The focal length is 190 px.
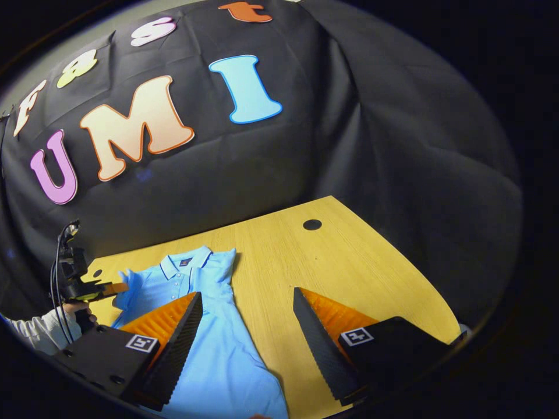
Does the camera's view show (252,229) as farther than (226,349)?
Yes

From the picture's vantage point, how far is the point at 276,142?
0.552 metres

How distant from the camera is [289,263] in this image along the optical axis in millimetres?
405

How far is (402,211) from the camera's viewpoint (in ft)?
2.222

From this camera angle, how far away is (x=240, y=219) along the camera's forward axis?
622 millimetres

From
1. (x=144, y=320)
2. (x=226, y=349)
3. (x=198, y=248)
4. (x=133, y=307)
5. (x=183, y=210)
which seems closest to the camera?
(x=144, y=320)

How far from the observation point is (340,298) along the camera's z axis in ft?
0.969

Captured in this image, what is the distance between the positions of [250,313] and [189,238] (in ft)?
1.263

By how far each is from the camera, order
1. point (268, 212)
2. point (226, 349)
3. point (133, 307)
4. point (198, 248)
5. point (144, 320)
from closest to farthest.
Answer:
point (144, 320) → point (226, 349) → point (133, 307) → point (198, 248) → point (268, 212)

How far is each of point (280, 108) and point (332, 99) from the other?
0.716ft

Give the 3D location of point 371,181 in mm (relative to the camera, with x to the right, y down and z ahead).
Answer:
(405, -137, 729)

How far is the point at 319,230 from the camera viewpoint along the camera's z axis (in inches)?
19.60

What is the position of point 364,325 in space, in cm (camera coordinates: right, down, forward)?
(5.4, 7.5, 8.1)

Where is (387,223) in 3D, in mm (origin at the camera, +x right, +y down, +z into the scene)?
(508, 69, 759)

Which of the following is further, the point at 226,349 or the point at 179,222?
the point at 179,222

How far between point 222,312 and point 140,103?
668 millimetres

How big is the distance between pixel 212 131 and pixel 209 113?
0.069m

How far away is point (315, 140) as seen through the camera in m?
0.598

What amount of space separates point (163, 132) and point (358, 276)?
647mm

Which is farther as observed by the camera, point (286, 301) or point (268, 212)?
point (268, 212)

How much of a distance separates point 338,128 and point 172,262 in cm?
75.2

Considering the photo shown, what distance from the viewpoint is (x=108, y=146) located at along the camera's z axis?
1.148ft

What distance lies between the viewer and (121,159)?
389mm
